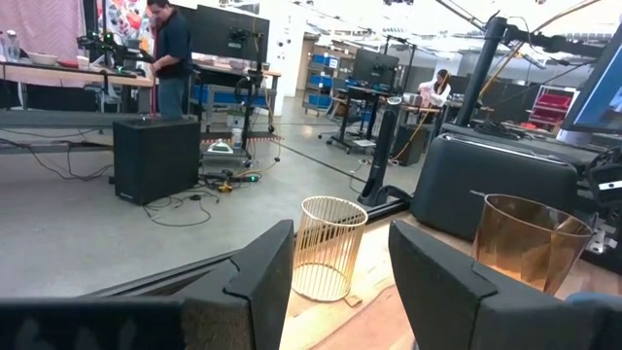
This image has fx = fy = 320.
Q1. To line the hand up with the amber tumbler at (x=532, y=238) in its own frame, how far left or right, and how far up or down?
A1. You'd move 18 cm to the right and 8 cm down.

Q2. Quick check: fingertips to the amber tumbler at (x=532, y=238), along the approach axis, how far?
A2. 14 cm forward.

